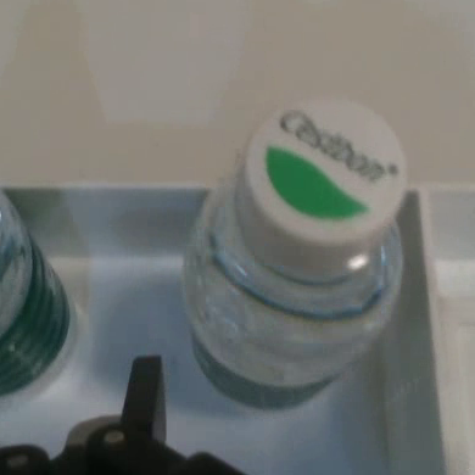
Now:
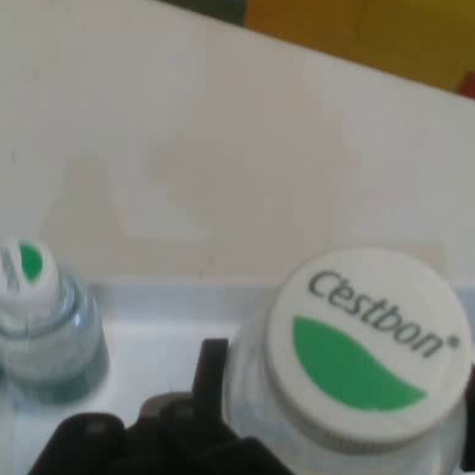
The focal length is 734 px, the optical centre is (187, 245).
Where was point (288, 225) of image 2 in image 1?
[360, 105]
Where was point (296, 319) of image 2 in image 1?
moved
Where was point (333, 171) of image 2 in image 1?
[430, 20]
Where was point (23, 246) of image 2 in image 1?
out of view
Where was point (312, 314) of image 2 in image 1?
moved
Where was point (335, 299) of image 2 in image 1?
moved
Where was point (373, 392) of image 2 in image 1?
moved
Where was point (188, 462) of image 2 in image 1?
on the gripper
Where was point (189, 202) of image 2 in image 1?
[207, 72]
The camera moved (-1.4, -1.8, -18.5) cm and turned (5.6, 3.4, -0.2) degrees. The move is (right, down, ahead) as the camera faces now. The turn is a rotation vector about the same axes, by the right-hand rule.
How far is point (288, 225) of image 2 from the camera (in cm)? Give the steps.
Match in image 1: (360, 105)
Lens distortion: small
Corrected for the turn = (360, 105) rotated by (-5.6, -3.4, 0.2) degrees = (313, 180)
Shift in y = 180 - 225 = -45 px
Pixels from centre = 180 - 245 = -65 px
Depth = (focal length * move down - pixels from centre * move ahead) / shift = (734 * (-1.8) - (-65) * (-18.5)) / (-45) = (-1321.2 - 1202.5) / (-45) = -2523.7 / (-45) = 56.1 cm
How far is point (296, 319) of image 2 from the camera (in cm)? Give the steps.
Match in image 1: it moved, so can't triangulate
Depth ~ 13.8 cm
